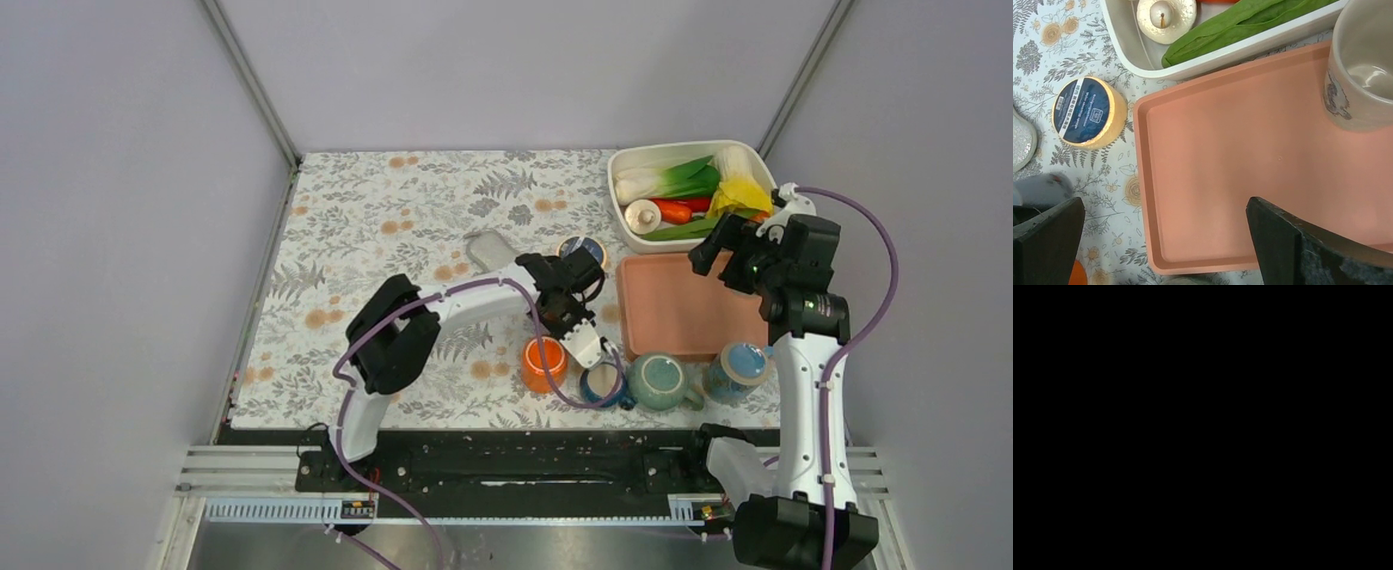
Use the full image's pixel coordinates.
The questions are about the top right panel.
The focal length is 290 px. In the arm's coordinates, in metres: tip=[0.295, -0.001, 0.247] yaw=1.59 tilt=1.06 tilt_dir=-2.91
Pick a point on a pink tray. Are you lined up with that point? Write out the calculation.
Pink tray: at (1230, 170)
Going straight down, the gripper lands at: (1232, 206)
Gap right in the picture ≈ 0.000 m
Gap up in the picture ≈ 0.042 m
Picture right, in the arm's axes = (cos(yaw), sin(yaw)) = (cos(1.59), sin(1.59)) = (-0.019, 1.000)
Picture up, in the arm's axes = (-sin(yaw), cos(yaw)) = (-1.000, -0.019)
Move = gap right * picture right + gap up * picture up = 0.000 * (-0.019, 1.000) + 0.042 * (-1.000, -0.019) = (-0.042, -0.001) m
Target = tip + move = (0.295, -0.001) + (-0.042, -0.001) = (0.253, -0.002) m
Length of the move = sqrt((-0.042)^2 + (-0.001)^2) = 0.042 m
Lined up (within 0.02 m)? 0.042 >= 0.02, so no
